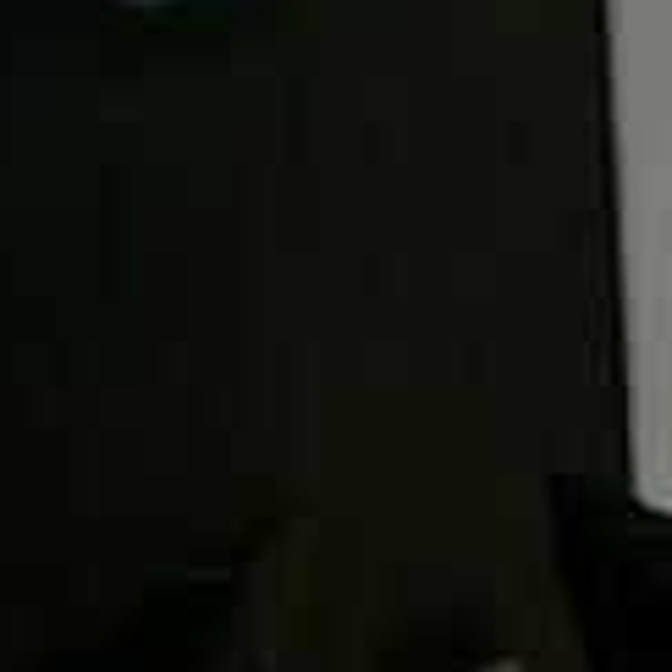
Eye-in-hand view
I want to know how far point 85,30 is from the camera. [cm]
Estimated at 17.0 centimeters.
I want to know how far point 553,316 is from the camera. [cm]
Estimated at 21.0 centimeters.
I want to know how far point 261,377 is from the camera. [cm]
Estimated at 19.5 centimeters.
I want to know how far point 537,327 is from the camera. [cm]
Estimated at 20.9 centimeters.
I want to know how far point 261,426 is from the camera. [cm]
Estimated at 19.8 centimeters.
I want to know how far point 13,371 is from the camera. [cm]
Estimated at 18.2 centimeters.
